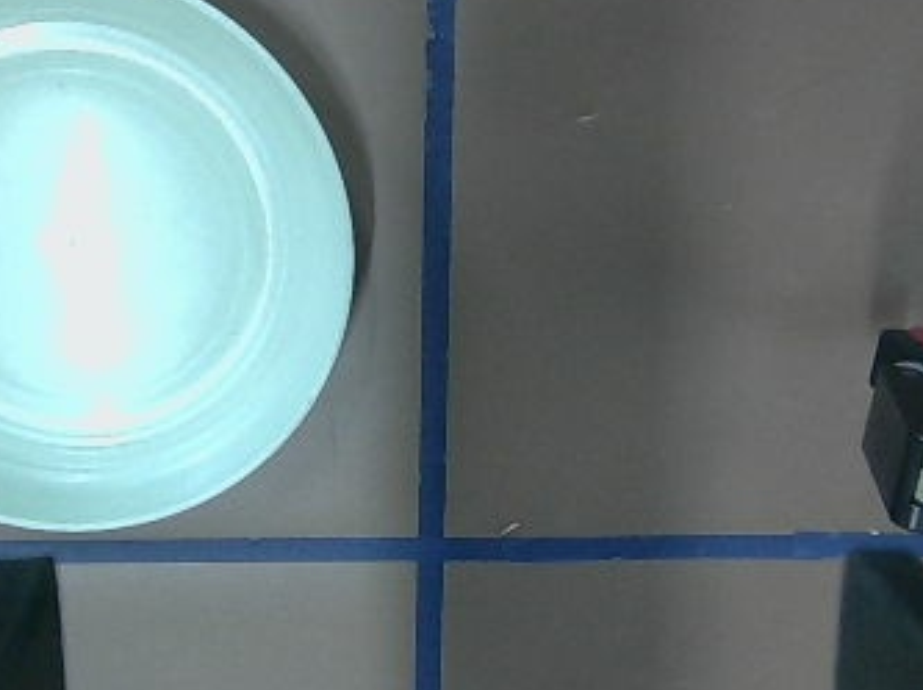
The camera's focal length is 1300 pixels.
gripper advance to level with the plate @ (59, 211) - 291mm
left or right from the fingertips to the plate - left
